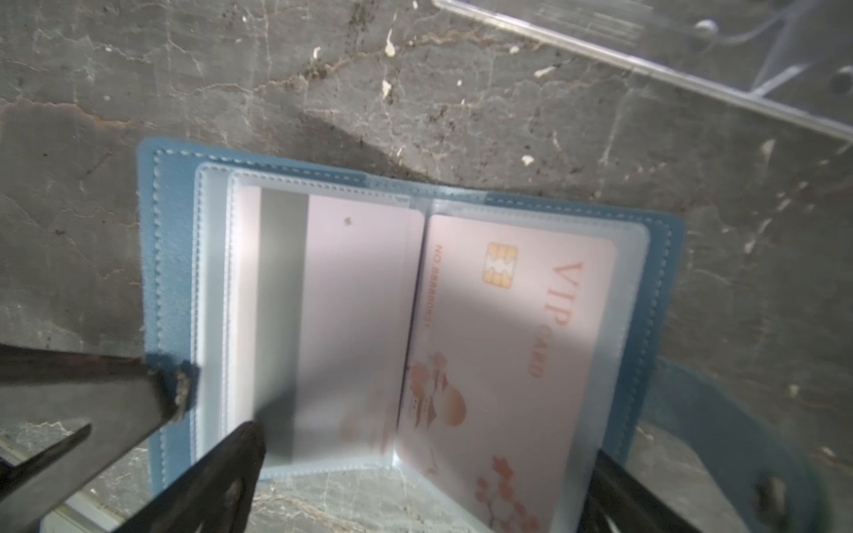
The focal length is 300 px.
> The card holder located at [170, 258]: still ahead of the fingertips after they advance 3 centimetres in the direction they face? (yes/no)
no
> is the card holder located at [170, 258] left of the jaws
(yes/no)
yes
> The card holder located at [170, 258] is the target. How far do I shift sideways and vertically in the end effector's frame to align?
left: 6.1 centimetres, then up: 5.4 centimetres
